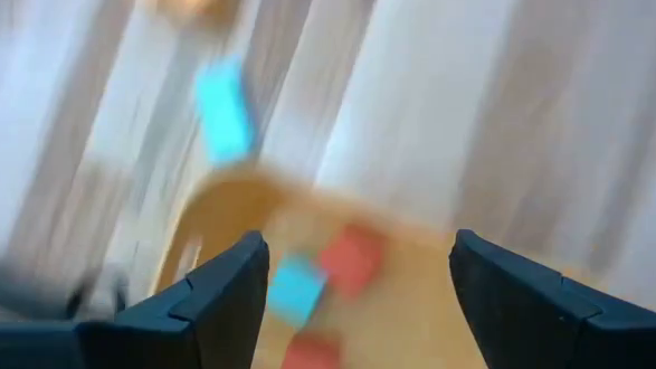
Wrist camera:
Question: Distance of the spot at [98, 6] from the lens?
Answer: 27.5 cm

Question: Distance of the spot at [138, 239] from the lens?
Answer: 26.6 cm

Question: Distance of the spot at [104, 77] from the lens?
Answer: 27.2 cm

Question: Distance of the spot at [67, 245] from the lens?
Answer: 27.3 cm

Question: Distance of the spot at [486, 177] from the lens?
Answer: 23.5 cm

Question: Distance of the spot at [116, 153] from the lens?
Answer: 26.9 cm

